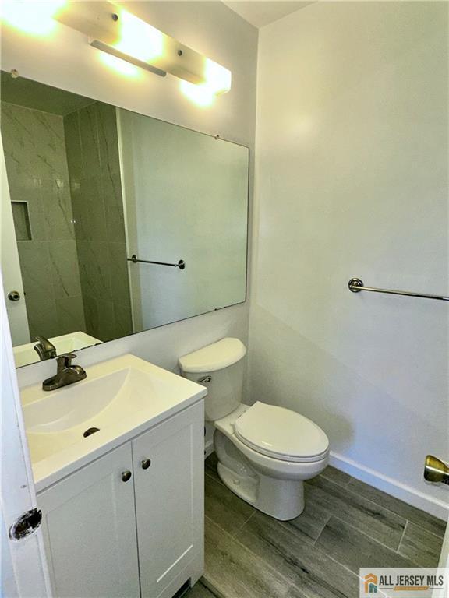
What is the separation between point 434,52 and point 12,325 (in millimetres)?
1889

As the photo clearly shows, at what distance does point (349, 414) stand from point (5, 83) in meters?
2.03

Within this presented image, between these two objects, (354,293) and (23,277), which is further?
(354,293)

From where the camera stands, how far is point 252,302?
2072 millimetres

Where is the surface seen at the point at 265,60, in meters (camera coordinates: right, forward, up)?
(0.22, 1.75, 1.31)

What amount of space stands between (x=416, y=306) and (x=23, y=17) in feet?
5.88

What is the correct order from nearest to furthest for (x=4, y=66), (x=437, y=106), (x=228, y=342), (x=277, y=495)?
(x=4, y=66), (x=437, y=106), (x=277, y=495), (x=228, y=342)

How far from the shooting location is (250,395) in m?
2.21

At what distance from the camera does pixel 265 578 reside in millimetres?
1291

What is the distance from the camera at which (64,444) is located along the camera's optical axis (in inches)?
38.3

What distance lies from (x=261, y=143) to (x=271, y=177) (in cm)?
21

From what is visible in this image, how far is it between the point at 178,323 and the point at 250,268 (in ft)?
2.15

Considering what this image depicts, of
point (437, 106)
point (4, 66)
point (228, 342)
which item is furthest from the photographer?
point (228, 342)

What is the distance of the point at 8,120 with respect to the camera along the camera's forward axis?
974 millimetres

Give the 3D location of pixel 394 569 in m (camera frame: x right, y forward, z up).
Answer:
(0.71, 1.34, -1.14)

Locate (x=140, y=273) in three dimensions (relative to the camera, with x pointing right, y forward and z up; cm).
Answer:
(-39, 149, 12)

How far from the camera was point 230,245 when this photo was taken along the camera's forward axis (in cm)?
191

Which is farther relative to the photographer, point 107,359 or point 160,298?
point 160,298

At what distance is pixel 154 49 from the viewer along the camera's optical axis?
4.00 feet

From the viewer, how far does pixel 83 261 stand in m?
1.24

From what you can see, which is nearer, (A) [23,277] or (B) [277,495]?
(A) [23,277]

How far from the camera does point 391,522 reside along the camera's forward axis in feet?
5.08

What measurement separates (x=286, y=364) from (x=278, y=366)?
2.4 inches
